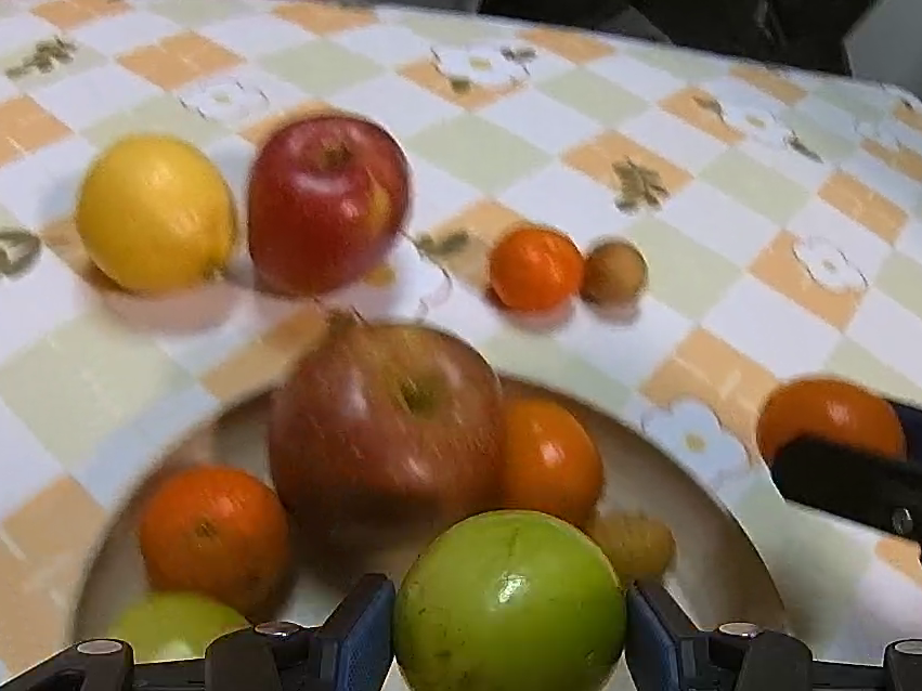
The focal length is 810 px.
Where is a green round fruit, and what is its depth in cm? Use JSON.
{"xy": [513, 607], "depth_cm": 13.3}
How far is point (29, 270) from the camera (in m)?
0.275
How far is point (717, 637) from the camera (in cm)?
11.2
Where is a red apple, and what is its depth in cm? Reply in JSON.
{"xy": [326, 200], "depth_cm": 26.0}
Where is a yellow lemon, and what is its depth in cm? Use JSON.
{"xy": [157, 225], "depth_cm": 25.0}
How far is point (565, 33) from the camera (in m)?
0.513
